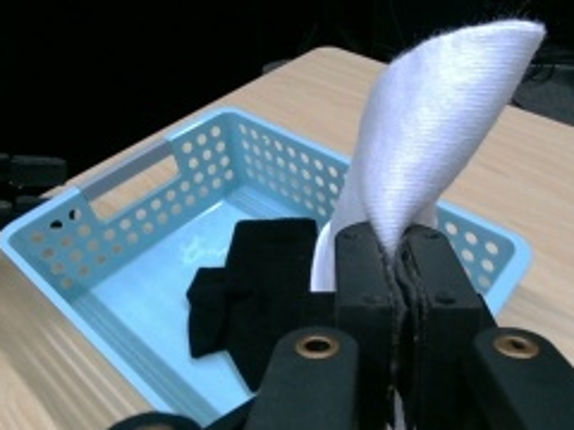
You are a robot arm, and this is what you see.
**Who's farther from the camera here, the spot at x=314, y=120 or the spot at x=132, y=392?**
the spot at x=314, y=120

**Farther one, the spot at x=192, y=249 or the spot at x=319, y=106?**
the spot at x=319, y=106

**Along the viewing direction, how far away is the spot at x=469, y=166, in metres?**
approx. 0.489 metres

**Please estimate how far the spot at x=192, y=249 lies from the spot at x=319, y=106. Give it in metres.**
approx. 0.250 metres

